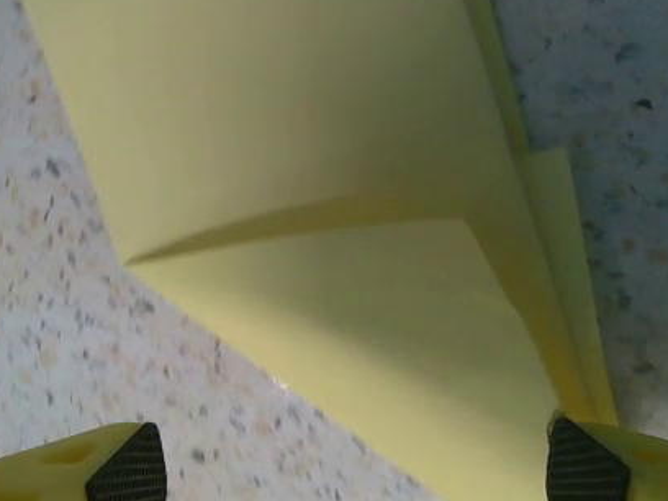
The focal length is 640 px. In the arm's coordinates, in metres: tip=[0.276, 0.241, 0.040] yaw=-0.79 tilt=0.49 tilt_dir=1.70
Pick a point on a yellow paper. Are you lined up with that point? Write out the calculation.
Yellow paper: pixel (244, 4)
Going straight down, the gripper lands at: (415, 382)
Error right in the picture ≈ -0.033 m
Error up in the picture ≈ 0.069 m
Picture right, in the arm's axes = (cos(yaw), sin(yaw)) = (cos(-0.79), sin(-0.79)) = (0.704, -0.710)
Picture up, in the arm's axes = (-sin(yaw), cos(yaw)) = (0.710, 0.704)
Move = error right × picture right + error up × picture up = -0.033 × (0.704, -0.710) + 0.069 × (0.710, 0.704) = (0.026, 0.072) m
Target = tip + move = (0.276, 0.241) + (0.026, 0.072) = (0.302, 0.313) m
Distance to move = √(0.026² + 0.072²) = 0.077 m
Lined up (within 0.02 m)? 0.077 ≥ 0.02, so no
